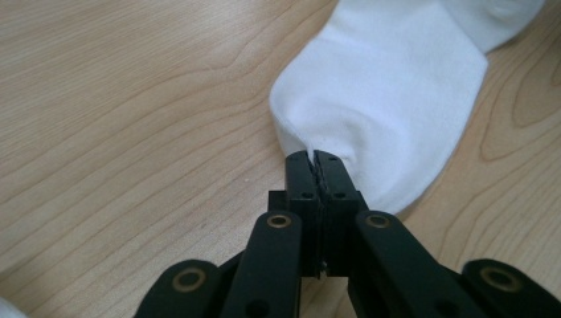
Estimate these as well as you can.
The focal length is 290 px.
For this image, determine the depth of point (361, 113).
Approximately 0.113 m.

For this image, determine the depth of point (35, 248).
Approximately 0.103 m.

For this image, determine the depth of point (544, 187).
Approximately 0.119 m.

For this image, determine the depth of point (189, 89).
Approximately 0.138 m.

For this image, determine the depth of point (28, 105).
Approximately 0.132 m.

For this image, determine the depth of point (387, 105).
Approximately 0.117 m.

